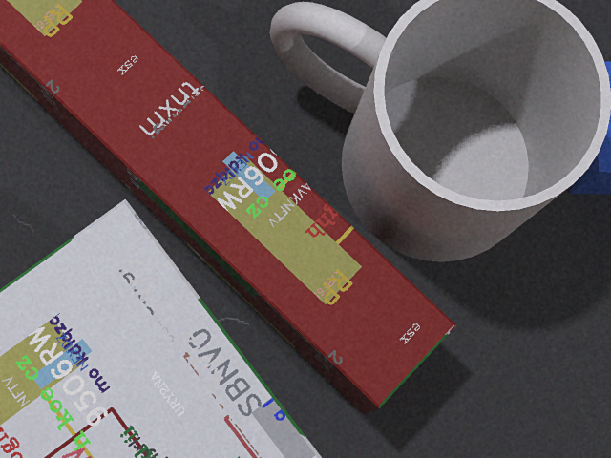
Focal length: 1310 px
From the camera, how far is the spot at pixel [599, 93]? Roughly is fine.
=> 39 cm
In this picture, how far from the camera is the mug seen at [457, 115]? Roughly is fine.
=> 47 cm
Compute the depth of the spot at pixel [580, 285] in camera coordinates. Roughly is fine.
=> 47 cm
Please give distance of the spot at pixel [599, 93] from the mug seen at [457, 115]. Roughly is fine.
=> 9 cm
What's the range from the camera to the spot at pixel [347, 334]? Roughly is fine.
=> 41 cm
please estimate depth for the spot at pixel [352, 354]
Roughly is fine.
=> 41 cm
